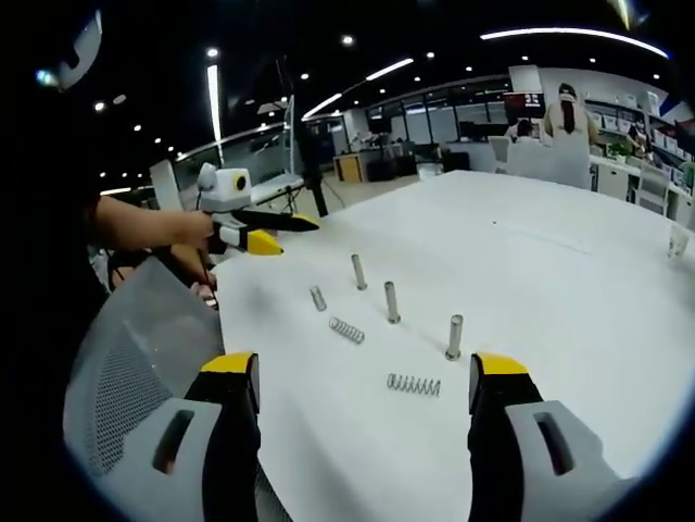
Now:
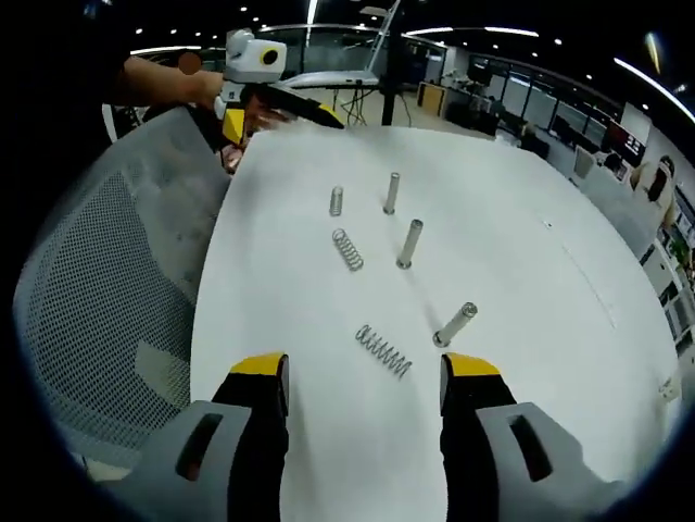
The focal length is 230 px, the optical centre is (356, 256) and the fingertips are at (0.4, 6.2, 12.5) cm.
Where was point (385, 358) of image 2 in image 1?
[418, 389]
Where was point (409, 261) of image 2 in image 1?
[398, 315]
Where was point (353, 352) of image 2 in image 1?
[390, 398]
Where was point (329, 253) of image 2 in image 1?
[333, 340]
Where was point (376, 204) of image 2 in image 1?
[350, 287]
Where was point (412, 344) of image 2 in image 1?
[432, 369]
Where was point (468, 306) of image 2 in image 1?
[455, 317]
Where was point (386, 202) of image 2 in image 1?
[357, 281]
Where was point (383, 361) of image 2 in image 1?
[418, 392]
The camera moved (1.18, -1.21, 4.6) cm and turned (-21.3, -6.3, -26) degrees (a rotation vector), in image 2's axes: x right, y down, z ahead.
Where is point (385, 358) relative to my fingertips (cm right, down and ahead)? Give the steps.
Match in image 1: (418, 389)
Lens distortion: too large to triangulate
Depth by eye ≈ 17.3 cm
Right of the camera ≈ 2.3 cm
Down from the camera ≈ 8.3 cm
From the fingertips = (right, down, depth) - fingertips = (2.3, 8.3, 17.3) - (0.4, 6.2, 12.5) = (1.9, 2.1, 4.8) cm
Between the fingers? no
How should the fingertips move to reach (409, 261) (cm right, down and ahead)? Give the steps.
Match in image 1: (398, 315)
Lens distortion: too large to triangulate
Depth by eye ≈ 23.8 cm
Right of the camera = (x - centre x) · depth / focal length = (409 - 356) · 23.8 / 230 = 5.5 cm
Down from the camera = (y - centre y) · depth / focal length = (261 - 256) · 23.8 / 230 = 0.5 cm
From the fingertips = (right, down, depth) - fingertips = (5.5, 0.5, 23.8) - (0.4, 6.2, 12.5) = (5.1, -5.7, 11.3) cm
Between the fingers? no
